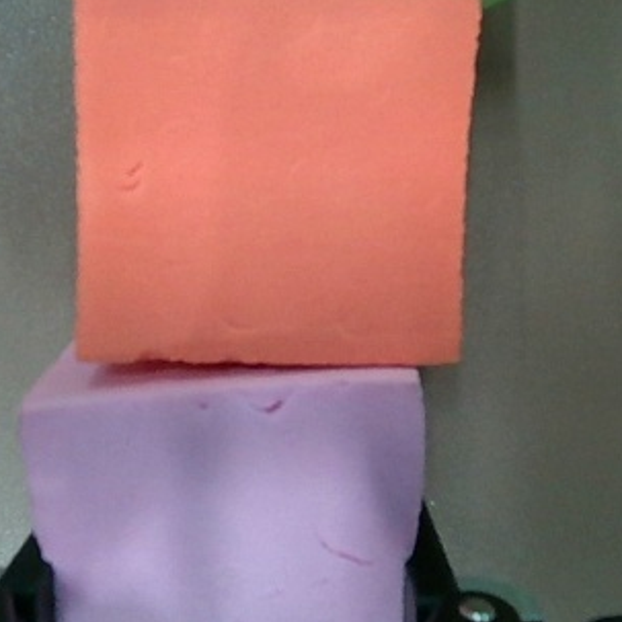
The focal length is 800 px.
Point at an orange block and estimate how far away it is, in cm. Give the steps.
Pixel: (274, 124)
Endpoints: (79, 165), (465, 173)
Span in the image = √((465 - 79)² + (173 - 165)²) = 386 px
True span ≈ 5.8 cm
Depth = focal length × true span / span in the image = 800 × 5.8 / 386 = 12.0 cm
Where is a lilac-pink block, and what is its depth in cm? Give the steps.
Pixel: (228, 512)
Endpoints: (42, 542), (411, 542)
Span in the image = 411 - 42 = 369 px
True span ≈ 5.7 cm
Depth = focal length × true span / span in the image = 800 × 5.7 / 369 = 12.4 cm
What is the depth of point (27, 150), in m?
0.169
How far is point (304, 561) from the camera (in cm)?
12.4
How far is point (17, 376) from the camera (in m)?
0.176
